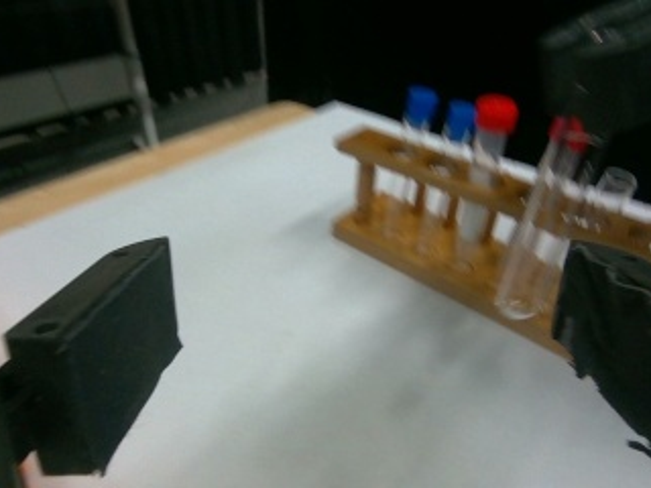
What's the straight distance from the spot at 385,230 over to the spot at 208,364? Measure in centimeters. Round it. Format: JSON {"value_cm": 17}
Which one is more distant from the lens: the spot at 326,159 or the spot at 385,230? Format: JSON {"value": "spot at 326,159"}
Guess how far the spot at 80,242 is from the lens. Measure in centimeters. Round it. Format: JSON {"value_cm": 35}
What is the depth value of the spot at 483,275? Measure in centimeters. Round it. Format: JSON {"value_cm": 31}
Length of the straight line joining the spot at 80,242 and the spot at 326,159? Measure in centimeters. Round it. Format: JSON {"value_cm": 25}
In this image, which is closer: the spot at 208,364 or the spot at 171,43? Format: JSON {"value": "spot at 208,364"}
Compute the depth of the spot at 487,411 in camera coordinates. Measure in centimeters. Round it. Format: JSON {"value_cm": 24}
